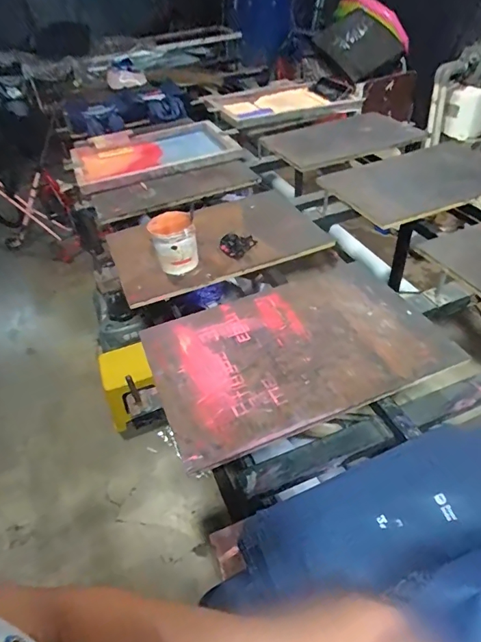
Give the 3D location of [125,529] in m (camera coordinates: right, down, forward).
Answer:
(-0.428, 0.775, 1.531)

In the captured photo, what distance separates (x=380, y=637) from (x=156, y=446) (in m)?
1.52

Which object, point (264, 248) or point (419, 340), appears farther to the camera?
point (264, 248)

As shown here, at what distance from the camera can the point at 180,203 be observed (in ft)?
5.32

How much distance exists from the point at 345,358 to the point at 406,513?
1.158ft

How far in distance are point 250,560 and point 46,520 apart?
1360mm

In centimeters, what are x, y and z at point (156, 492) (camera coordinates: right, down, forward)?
(-33.3, 67.6, 162.8)

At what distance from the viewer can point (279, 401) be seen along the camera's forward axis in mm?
801

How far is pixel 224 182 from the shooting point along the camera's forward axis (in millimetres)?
1668

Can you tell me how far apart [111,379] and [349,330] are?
1176 mm

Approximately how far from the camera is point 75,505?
5.338 ft

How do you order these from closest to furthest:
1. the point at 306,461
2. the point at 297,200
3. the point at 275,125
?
the point at 306,461 < the point at 297,200 < the point at 275,125

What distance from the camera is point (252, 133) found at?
2275 mm

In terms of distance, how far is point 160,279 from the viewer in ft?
3.89

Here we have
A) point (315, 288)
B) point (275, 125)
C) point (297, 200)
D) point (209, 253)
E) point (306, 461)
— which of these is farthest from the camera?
point (275, 125)

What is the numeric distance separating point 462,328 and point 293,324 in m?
1.14

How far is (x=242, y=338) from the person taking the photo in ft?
3.10

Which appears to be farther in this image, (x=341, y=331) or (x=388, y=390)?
(x=341, y=331)

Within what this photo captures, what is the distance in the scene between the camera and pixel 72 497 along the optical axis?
5.411 feet

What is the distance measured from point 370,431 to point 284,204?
3.087ft

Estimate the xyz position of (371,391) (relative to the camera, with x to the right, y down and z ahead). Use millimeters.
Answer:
(252, 136, 803)

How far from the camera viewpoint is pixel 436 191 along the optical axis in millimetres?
1486

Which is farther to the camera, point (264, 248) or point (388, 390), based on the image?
point (264, 248)
